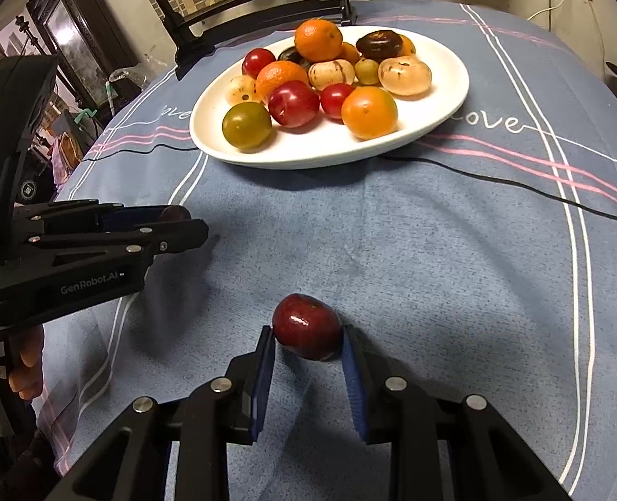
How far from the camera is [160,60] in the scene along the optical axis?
0.922 m

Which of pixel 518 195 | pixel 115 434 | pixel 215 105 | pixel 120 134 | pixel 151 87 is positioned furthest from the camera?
pixel 151 87

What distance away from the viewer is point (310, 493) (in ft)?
0.294

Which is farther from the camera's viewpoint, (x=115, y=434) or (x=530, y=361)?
(x=530, y=361)

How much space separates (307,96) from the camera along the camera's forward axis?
0.177 meters

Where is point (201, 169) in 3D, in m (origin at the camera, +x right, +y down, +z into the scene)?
(-0.098, -0.075, 0.226)

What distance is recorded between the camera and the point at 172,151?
256mm

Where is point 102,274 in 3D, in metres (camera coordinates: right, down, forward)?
(-0.077, 0.008, 0.079)

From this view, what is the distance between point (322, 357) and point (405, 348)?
39 millimetres

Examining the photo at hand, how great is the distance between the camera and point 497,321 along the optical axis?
10.5 centimetres

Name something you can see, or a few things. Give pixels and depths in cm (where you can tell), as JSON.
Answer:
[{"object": "red plum", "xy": [307, 326], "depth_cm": 10.8}, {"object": "white oval plate", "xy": [440, 109]}]

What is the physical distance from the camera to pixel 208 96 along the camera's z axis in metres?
0.241

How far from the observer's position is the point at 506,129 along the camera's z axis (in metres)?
0.154

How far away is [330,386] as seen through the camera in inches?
4.53

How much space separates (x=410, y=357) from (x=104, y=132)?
59.4 centimetres

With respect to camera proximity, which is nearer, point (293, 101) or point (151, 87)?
point (293, 101)

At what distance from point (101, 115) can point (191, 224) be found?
1.892m

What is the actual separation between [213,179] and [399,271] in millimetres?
164
